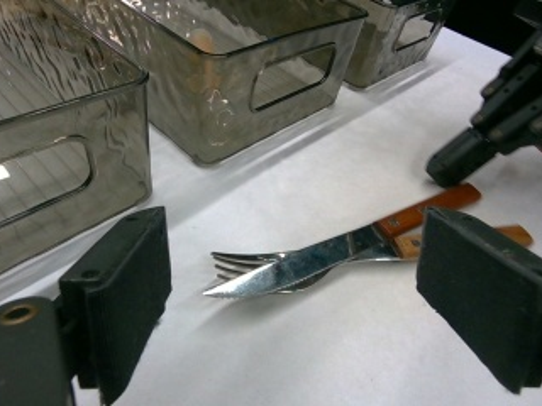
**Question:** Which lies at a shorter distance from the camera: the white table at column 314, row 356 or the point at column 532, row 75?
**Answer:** The white table at column 314, row 356.

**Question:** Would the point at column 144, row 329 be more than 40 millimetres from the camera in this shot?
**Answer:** yes

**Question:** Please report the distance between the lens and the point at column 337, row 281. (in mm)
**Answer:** Somewhere near 196 millimetres.

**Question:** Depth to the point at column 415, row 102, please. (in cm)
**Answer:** Somewhere near 35.0 centimetres.

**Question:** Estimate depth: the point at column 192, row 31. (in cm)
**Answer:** I'd say 36.7 centimetres.

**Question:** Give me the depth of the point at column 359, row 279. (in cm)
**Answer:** The point at column 359, row 279 sits about 19.9 centimetres away.

